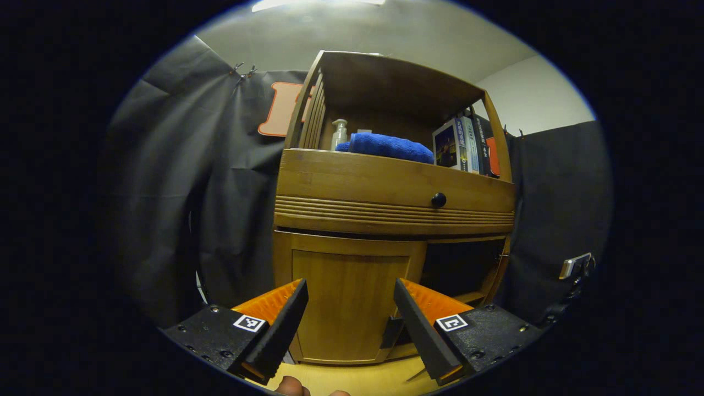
- distance camera to the pump bottle seen at (339, 133) (m): 0.497
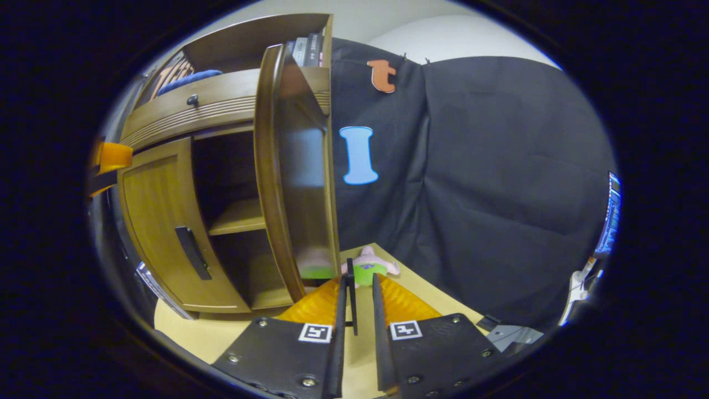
- distance camera to the surface at (355, 83) (m): 0.667
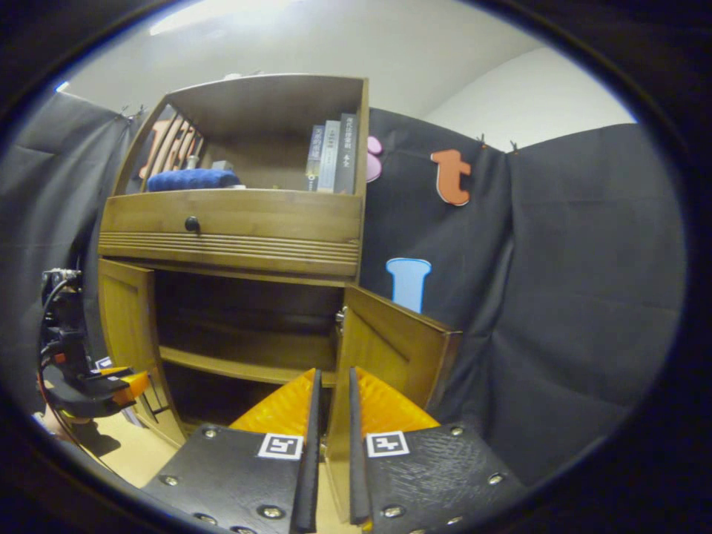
- distance camera to the surface at (503, 256) (m): 0.855
